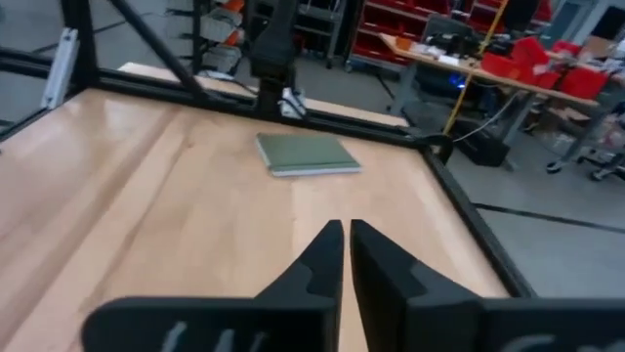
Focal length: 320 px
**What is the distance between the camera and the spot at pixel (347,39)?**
412.1 centimetres

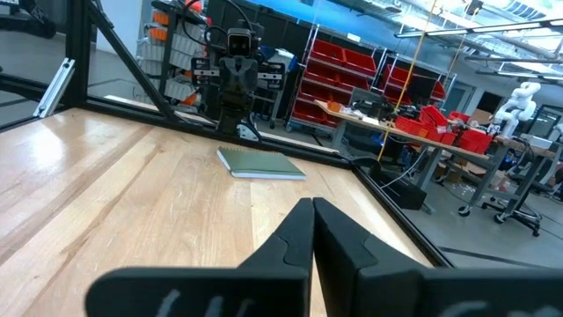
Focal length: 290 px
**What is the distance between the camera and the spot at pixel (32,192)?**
34.6 centimetres

